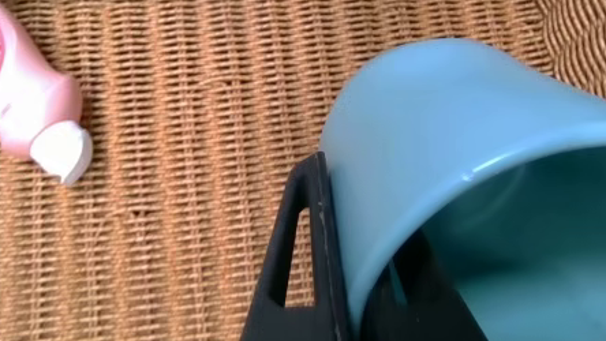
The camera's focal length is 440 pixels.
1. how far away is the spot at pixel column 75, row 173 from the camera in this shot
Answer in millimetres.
233 millimetres
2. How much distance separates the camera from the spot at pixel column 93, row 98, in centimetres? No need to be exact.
26 centimetres
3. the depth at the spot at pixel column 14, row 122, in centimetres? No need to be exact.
22 centimetres
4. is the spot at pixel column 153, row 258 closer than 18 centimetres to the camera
no
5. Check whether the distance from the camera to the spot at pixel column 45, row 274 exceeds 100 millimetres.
yes
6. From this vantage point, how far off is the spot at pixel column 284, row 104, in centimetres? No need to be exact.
27 centimetres
